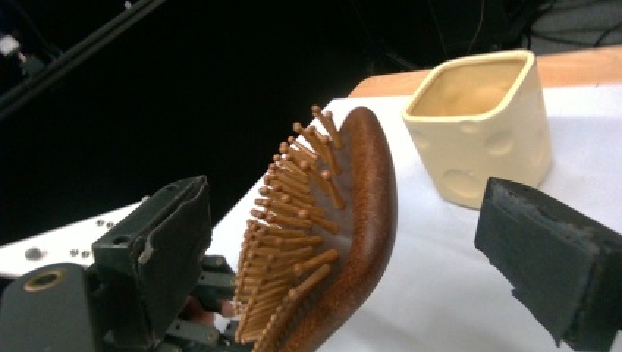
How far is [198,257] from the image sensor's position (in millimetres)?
84

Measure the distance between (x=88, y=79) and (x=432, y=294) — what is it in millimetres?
1058

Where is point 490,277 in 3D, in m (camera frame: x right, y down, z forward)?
(0.137, 0.078, 0.242)

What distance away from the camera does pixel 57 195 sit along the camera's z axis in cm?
94.8

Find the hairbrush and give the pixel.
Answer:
[330,242]

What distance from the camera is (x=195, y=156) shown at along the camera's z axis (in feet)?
3.802

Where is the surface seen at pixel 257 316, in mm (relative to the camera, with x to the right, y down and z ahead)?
(-21, 55, 123)

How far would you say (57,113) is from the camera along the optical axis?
0.894m

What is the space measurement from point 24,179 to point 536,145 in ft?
3.858

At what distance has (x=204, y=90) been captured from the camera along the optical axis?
1.130 meters

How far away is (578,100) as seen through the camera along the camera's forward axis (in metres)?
0.311

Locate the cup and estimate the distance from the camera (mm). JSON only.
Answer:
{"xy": [480, 125], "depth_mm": 211}

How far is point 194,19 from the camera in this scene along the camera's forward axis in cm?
105.6

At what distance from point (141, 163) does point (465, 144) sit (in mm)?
1075

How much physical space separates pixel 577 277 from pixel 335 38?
1505 millimetres

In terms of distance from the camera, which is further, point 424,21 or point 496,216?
point 424,21

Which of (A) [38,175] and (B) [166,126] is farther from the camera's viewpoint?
(B) [166,126]

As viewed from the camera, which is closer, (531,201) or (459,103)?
(531,201)

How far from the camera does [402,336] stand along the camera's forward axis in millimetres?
246
